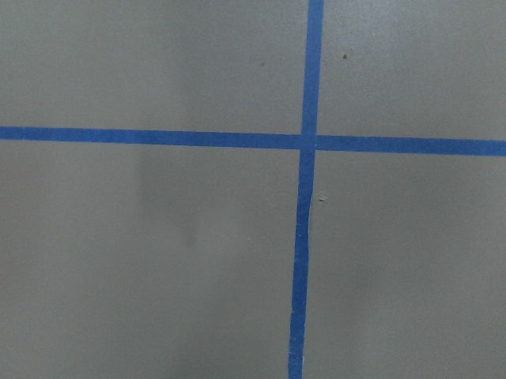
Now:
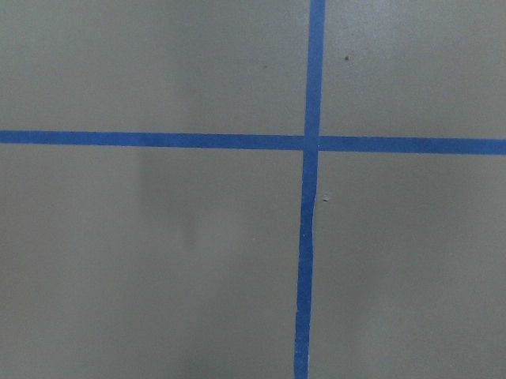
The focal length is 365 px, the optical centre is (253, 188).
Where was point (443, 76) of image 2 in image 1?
[443, 75]
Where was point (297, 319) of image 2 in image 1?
[292, 320]
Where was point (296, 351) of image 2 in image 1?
[291, 352]
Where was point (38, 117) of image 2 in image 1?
[32, 113]
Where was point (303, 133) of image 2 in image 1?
[300, 132]
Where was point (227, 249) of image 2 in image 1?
[222, 248]
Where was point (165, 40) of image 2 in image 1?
[161, 36]
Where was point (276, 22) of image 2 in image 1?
[274, 19]
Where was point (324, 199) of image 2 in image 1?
[320, 199]
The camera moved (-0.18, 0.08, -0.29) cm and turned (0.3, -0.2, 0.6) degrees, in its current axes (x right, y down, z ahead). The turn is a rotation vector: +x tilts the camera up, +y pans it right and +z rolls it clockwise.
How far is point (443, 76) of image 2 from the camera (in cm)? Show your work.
Same point in image 1: (443, 75)
Lens distortion: small
Corrected for the turn = (443, 75) rotated by (-0.3, 0.2, -0.6) degrees = (443, 75)
Disparity in y = 75 - 76 = -1 px, too small to triangulate
Depth ≈ 24.0 cm
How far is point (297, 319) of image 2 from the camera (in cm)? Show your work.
Same point in image 1: (292, 320)
Lens distortion: small
Corrected for the turn = (292, 320) rotated by (-0.3, 0.2, -0.6) degrees = (295, 322)
Disparity in y = 322 - 319 = 3 px, too small to triangulate
Depth ≈ 25.5 cm
